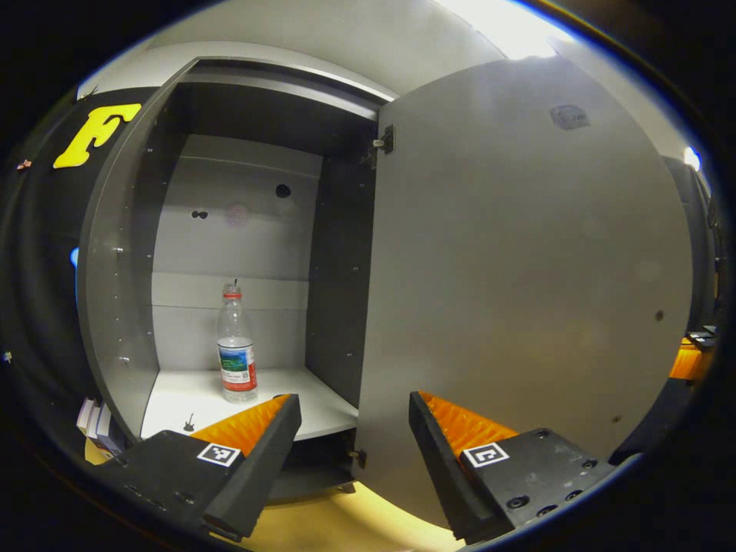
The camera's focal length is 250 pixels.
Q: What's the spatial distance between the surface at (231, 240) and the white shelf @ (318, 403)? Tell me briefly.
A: The distance is about 41.5 cm.
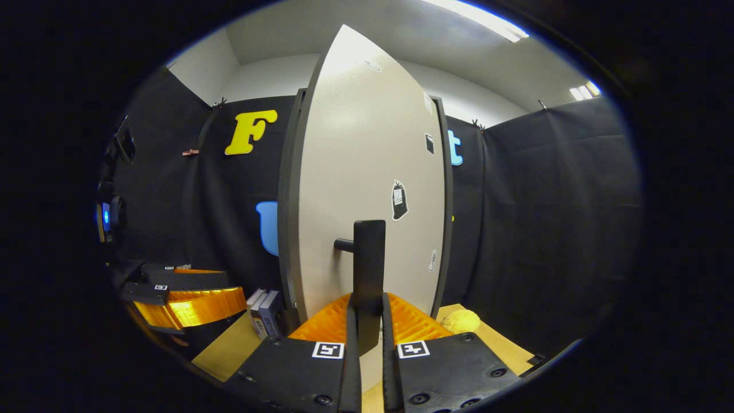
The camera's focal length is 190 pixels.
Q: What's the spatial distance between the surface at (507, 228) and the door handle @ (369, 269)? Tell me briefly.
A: The distance is about 122.7 cm.
